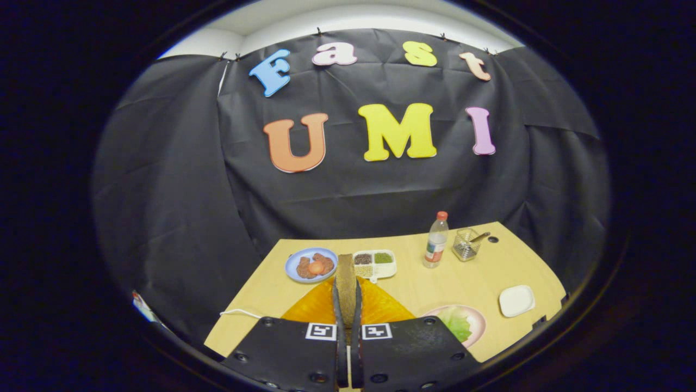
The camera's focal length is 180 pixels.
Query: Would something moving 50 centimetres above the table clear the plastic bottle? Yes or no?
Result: Yes.
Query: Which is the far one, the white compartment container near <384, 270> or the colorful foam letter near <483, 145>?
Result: the colorful foam letter
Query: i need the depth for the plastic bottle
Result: 47.1 centimetres.
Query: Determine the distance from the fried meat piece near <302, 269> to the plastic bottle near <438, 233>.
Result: My estimate is 46.7 centimetres.
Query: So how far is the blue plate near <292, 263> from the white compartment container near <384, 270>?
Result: roughly 33.2 centimetres
